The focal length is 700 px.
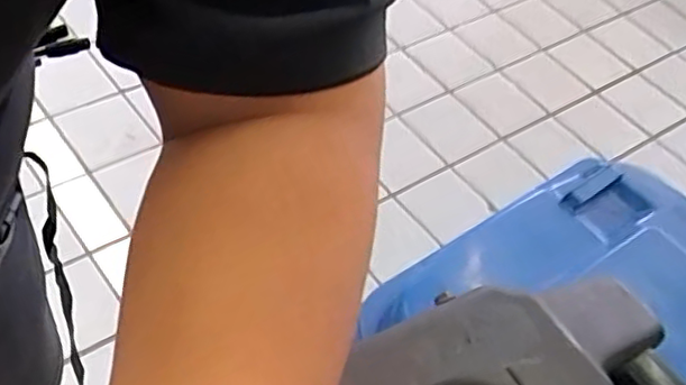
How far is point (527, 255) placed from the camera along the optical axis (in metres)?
0.915

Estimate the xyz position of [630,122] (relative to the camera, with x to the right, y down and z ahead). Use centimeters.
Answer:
(78.9, -18.5, 218.9)

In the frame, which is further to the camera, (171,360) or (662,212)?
(662,212)

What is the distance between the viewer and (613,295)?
17.84 inches

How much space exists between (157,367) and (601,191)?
75.2cm

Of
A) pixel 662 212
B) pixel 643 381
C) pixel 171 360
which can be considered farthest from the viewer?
pixel 662 212

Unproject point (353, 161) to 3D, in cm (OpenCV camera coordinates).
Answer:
(0.3, -1.2, 27.9)

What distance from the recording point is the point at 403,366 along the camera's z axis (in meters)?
0.352

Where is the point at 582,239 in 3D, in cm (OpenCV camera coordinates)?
(25.7, 5.5, 83.2)

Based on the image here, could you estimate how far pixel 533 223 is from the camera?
2.959ft

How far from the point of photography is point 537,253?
35.32 inches

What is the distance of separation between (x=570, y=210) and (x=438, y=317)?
0.498 metres

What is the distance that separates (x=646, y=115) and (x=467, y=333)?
75.48 inches

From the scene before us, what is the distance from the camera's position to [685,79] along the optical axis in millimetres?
2261

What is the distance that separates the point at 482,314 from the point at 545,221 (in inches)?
20.57

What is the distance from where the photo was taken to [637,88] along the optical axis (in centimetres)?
226.7

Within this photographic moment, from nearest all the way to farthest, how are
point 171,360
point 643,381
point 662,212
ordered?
1. point 171,360
2. point 643,381
3. point 662,212

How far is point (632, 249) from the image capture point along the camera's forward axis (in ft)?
2.774

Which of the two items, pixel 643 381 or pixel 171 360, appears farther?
pixel 643 381

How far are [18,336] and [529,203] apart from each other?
645 mm

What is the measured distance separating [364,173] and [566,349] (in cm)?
17.5

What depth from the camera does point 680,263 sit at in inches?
31.47
